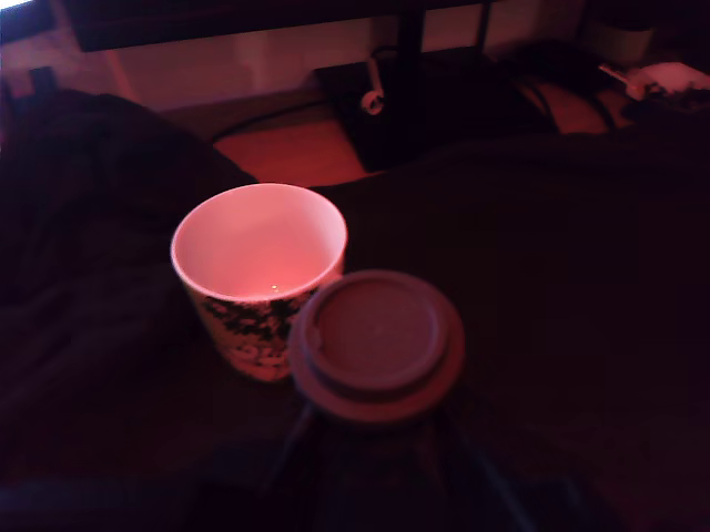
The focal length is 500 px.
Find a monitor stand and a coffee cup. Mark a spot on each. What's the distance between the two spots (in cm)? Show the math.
Monitor stand: pixel (405, 104), depth ≈ 46.4 cm
Coffee cup: pixel (259, 259), depth ≈ 28.8 cm
Difference in the image plane ≈ 17.9 cm
Depth difference = 46.4 - 28.8 = 17.6 cm
Straight-line distance = √(difference in the image plane² + depth difference²) = √(17.9² + 17.6²) = 25.1 cm
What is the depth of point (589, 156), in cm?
37.8
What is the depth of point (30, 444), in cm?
23.8
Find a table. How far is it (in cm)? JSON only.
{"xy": [577, 278], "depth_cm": 31.8}
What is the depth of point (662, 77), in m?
0.478
